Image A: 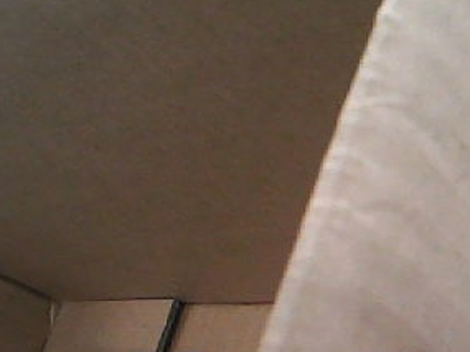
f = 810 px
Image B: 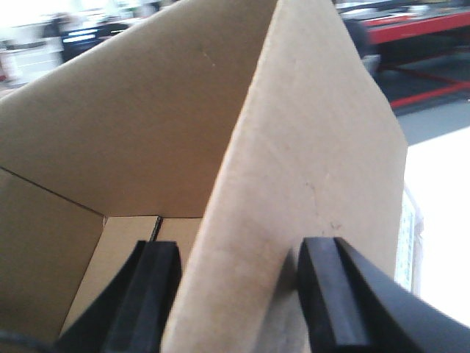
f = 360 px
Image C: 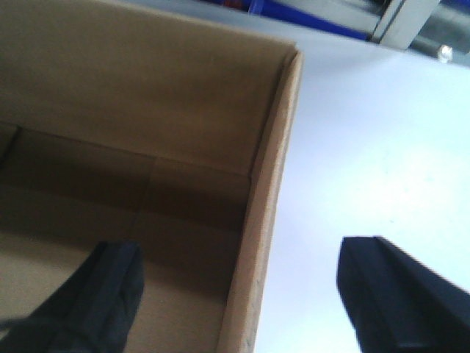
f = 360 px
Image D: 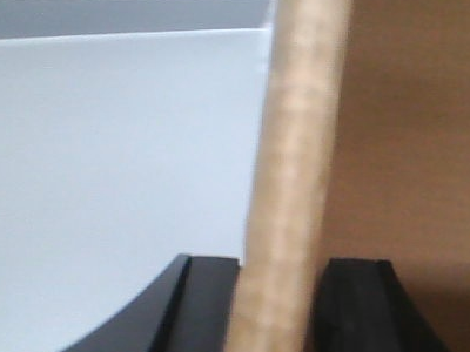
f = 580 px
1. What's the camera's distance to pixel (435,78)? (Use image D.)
Approximately 0.30 m.
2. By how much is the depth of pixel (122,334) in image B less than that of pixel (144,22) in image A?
0.14 m.
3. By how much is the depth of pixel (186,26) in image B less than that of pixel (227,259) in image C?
0.25 m.
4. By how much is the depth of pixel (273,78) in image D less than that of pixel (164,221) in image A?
0.28 m.
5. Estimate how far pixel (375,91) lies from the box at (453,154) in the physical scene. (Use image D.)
Approximately 0.05 m.
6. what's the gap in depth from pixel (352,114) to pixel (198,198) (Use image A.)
Approximately 0.23 m.
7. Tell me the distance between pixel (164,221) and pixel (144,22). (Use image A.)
Approximately 0.16 m.
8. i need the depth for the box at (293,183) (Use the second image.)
Approximately 0.12 m.
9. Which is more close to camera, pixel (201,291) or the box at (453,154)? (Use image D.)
Pixel (201,291).
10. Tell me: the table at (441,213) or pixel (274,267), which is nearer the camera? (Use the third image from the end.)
Pixel (274,267).
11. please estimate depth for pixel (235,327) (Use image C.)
Approximately 0.16 m.
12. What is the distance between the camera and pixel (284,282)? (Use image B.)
Approximately 0.11 m.
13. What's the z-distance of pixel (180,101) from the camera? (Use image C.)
Approximately 0.37 m.
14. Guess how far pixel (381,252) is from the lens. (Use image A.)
Approximately 0.10 m.
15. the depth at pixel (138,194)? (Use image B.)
Approximately 0.39 m.
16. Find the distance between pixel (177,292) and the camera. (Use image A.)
Approximately 0.43 m.
